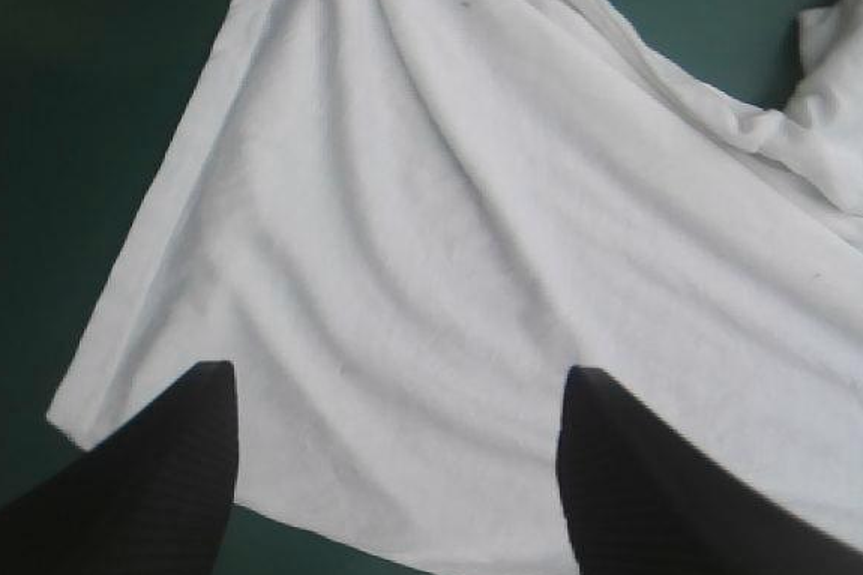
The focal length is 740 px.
Prompt: Imagine arms parked at each side of the frame. Which arm, left or right, would need to stretch more to reach the sleeve @ column 836, row 92?
Response: Left

Prompt: Taking leftward in the camera view as positive, is the sideways position of the sleeve @ column 836, row 92 minus that of the gripper negative or positive?
Response: Negative

